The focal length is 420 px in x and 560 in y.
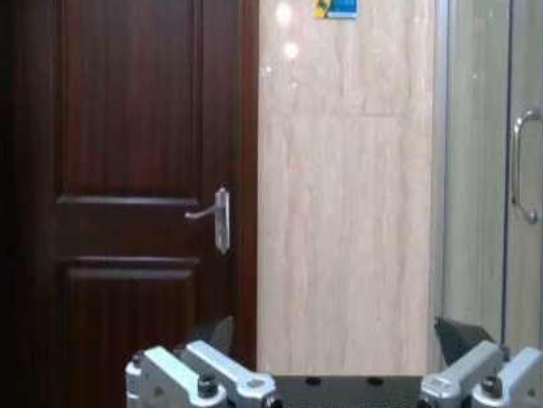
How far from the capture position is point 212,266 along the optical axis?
4.404 feet

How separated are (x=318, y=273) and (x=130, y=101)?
2.265ft

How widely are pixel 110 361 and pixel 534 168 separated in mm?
1247

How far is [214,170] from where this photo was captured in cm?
132.5

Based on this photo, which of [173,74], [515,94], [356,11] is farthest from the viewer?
[173,74]

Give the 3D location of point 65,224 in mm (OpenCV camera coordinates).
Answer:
(-620, 46, 1351)

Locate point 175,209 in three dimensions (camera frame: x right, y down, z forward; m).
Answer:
(-0.292, 0.010, 1.340)

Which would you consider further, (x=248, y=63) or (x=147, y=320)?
(x=147, y=320)

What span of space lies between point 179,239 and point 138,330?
25.0 cm

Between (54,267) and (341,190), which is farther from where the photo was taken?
(54,267)

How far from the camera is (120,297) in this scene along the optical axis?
1.362 meters

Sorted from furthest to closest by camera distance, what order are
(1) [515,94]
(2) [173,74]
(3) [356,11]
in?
(2) [173,74] > (3) [356,11] > (1) [515,94]

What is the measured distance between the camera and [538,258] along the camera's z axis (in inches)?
28.90

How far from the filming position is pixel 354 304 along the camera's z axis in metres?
1.223

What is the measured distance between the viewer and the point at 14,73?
1325 millimetres

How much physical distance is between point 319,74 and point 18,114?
2.978 ft

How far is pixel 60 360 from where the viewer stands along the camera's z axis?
137.6 cm

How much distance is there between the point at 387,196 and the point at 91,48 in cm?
94.7

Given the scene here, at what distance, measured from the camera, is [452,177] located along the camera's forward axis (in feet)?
3.798

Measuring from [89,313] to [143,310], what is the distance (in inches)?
6.50

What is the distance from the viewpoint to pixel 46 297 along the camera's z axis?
1363mm

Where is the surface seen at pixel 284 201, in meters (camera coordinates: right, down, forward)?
(0.042, -0.007, 1.223)

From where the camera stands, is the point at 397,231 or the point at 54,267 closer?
the point at 397,231
